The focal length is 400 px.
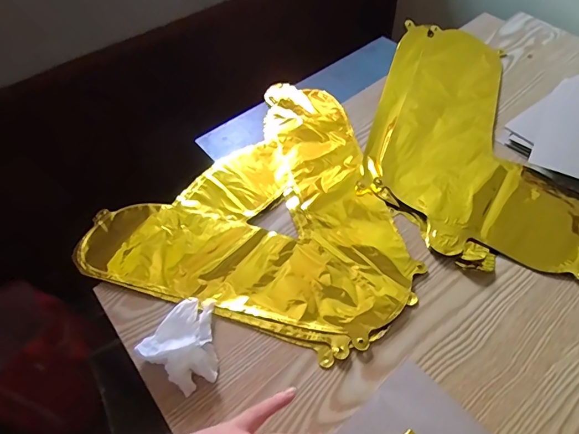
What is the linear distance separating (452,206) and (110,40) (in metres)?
0.795

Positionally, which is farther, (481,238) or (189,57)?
(189,57)

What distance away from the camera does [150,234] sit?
0.476m

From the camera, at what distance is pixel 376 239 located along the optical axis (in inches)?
17.82

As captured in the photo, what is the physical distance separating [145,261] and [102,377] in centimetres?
55.0

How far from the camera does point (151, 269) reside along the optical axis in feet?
1.470

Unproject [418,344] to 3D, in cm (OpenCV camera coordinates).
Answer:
(12.5, 12.3, 38.7)

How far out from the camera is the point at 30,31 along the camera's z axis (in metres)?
0.691

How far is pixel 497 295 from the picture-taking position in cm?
41.2

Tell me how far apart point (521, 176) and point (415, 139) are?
5.43 inches

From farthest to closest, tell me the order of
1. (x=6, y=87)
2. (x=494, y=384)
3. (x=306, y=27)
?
(x=306, y=27)
(x=6, y=87)
(x=494, y=384)

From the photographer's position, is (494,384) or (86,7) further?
(86,7)

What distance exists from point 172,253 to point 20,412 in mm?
659

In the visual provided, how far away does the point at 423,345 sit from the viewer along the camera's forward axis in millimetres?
386

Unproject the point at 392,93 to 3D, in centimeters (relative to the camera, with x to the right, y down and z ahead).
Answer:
(15.4, -18.5, 59.7)

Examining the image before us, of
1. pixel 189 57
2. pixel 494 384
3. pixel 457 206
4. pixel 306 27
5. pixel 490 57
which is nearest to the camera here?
pixel 494 384

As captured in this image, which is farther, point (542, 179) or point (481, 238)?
point (542, 179)

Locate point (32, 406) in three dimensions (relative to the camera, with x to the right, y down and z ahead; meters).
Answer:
(-0.527, 0.390, 0.820)

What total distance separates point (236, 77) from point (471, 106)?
2.101 feet

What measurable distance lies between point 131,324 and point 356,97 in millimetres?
452

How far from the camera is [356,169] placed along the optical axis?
51.9 centimetres

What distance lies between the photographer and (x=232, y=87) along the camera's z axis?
1.044 metres

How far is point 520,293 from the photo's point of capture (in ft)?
1.352
